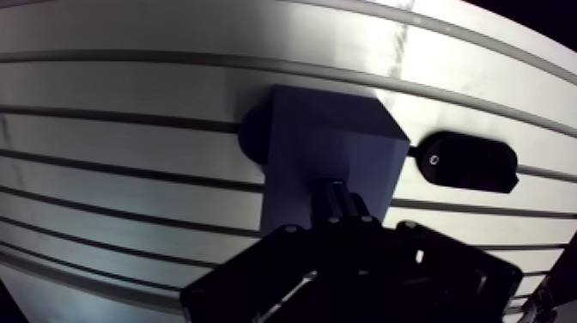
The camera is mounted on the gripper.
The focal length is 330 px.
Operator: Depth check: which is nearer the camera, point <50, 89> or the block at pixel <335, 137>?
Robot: the block at pixel <335, 137>
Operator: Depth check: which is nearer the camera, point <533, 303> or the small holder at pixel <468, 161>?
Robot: the small holder at pixel <468, 161>
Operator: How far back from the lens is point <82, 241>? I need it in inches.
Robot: about 12.3 inches
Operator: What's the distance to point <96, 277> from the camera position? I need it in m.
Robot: about 0.340 meters
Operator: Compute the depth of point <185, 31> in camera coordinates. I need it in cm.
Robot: about 20.4 centimeters
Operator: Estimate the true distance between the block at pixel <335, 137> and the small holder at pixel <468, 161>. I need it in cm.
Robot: about 13.7 centimeters
